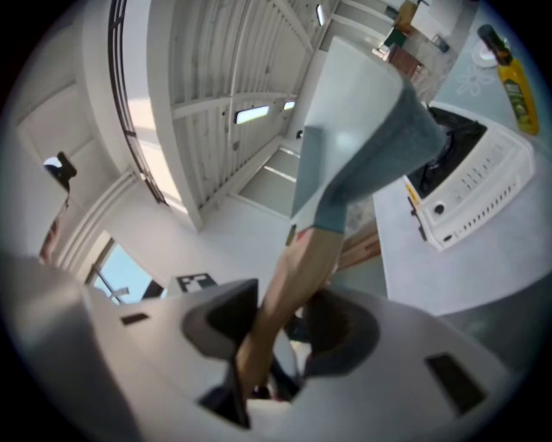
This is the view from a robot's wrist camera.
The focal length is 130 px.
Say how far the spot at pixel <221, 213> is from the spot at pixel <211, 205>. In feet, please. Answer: approximately 0.9 feet
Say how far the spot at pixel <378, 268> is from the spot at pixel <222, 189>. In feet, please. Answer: approximately 10.6 feet
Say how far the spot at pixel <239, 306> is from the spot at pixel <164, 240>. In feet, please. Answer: approximately 10.1 feet
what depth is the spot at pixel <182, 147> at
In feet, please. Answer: approximately 4.5 feet
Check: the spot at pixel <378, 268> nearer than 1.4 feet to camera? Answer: no
